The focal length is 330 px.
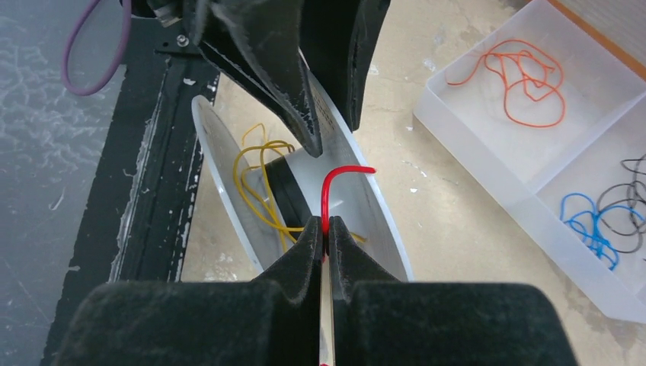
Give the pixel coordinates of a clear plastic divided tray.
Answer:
(495, 191)

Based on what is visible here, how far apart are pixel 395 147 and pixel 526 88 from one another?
0.169 metres

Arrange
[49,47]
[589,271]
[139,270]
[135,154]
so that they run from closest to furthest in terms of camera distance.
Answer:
[589,271]
[139,270]
[135,154]
[49,47]

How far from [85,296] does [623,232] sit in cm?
53.8

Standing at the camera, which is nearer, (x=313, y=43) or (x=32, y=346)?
(x=313, y=43)

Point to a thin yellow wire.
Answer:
(256,171)

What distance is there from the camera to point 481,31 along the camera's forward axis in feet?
1.328

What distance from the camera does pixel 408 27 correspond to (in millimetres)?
406

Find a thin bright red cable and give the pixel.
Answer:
(325, 202)

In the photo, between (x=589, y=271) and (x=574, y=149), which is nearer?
(x=589, y=271)

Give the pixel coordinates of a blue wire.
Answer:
(590, 226)

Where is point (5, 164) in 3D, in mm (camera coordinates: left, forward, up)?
(353, 357, 26)

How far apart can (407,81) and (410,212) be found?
0.156 m

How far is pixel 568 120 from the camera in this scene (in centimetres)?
36.6

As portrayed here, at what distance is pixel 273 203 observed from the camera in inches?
8.07

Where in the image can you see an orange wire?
(519, 80)

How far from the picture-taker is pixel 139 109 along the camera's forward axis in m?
0.374

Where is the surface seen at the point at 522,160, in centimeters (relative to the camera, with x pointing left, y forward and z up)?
(-21.0, 35.6, 3.0)

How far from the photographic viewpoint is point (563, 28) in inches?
13.89

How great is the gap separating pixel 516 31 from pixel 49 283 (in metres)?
0.572

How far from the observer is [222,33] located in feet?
0.430

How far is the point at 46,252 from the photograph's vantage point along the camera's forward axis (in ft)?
1.089
